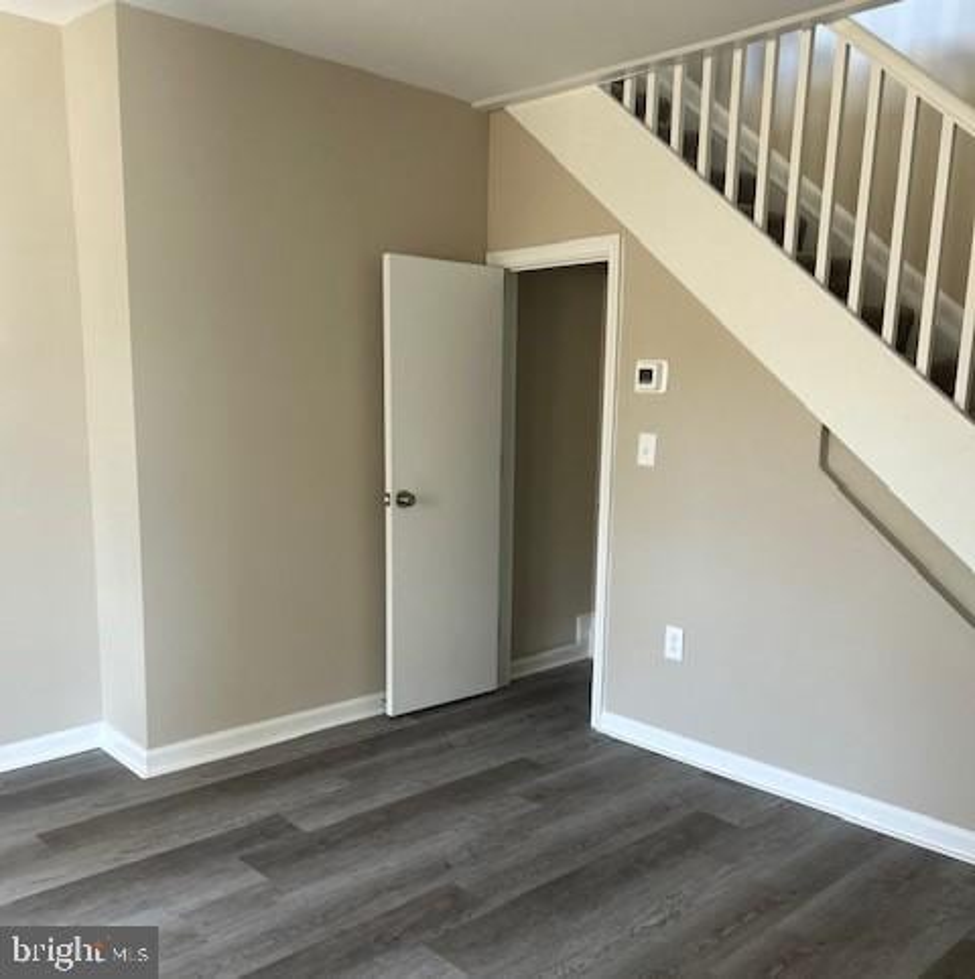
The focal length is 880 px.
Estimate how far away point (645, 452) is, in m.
3.43
